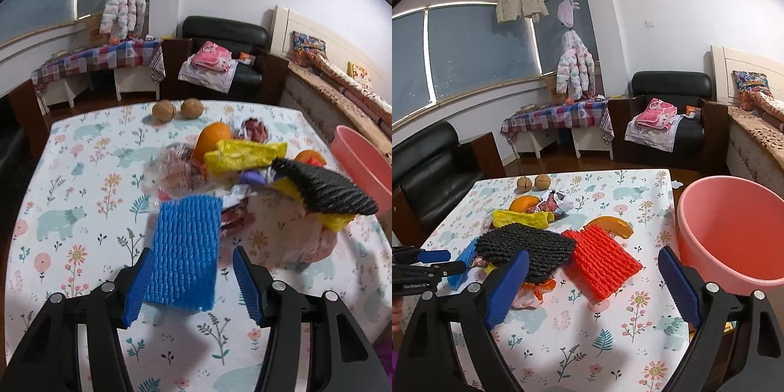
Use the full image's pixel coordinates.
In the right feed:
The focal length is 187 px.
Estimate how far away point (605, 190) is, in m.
0.360
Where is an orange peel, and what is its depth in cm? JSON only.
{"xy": [610, 226], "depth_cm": 25.6}
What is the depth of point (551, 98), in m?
2.000
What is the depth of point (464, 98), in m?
1.315
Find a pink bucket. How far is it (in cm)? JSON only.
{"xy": [740, 235], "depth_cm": 28.3}
